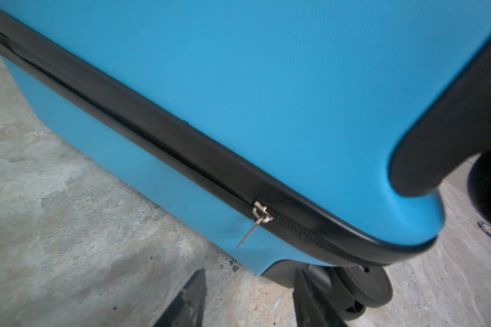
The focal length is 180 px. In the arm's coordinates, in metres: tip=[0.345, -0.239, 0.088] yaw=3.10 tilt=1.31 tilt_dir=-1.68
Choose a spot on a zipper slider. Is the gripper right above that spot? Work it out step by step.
Zipper slider: pixel (261, 212)
Where the gripper would land: (222, 318)
Error right in the image ≈ -0.003 m
Error up in the image ≈ 0.016 m
Image right, in the arm's axes = (cos(yaw), sin(yaw)) = (cos(3.10), sin(3.10)) = (-0.999, 0.042)
Image up, in the arm's axes = (-sin(yaw), cos(yaw)) = (-0.042, -0.999)
Move = error right * image right + error up * image up = -0.003 * (-0.999, 0.042) + 0.016 * (-0.042, -0.999) = (0.002, -0.016) m
New position = tip + move = (0.345, -0.239) + (0.002, -0.016) = (0.347, -0.255) m
Length of the move = sqrt(0.002^2 + (-0.016)^2) = 0.016 m
Lined up (within 0.02 m)? 0.016 < 0.02, so yes
